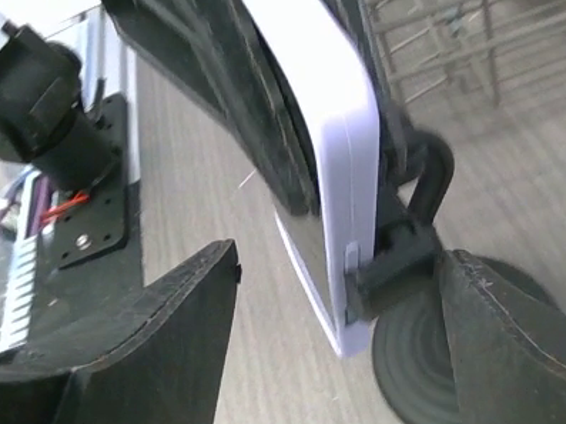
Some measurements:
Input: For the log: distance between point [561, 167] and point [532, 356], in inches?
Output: 12.8 in.
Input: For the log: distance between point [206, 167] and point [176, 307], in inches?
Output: 15.8 in.
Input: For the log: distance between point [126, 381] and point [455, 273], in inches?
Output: 3.1 in.
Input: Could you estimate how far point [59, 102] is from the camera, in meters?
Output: 0.454 m.
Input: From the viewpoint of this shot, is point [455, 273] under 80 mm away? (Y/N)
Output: N.
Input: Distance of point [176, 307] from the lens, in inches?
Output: 4.0 in.
